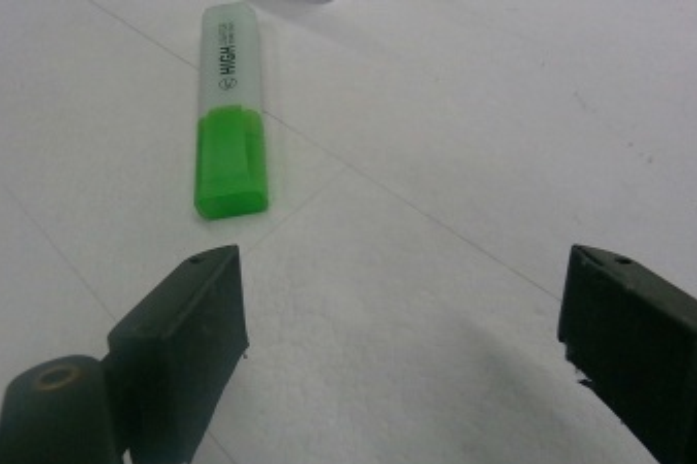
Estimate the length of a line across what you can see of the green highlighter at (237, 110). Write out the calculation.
True size ≈ 2.2 cm
Edges: (201, 110), (260, 110)
Size in pixels = 260 - 201 = 59 px
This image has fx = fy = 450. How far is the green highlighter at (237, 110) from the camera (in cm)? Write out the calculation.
Depth = focal length * true size / size in pixels = 450 * 2.2 / 59 = 16.8 cm
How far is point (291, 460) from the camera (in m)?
0.115
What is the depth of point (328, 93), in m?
0.191
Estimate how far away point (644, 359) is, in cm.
7.4
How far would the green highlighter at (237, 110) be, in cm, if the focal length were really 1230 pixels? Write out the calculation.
Depth = focal length * true size / size in pixels = 1230 * 2.2 / 59 = 45.9 cm
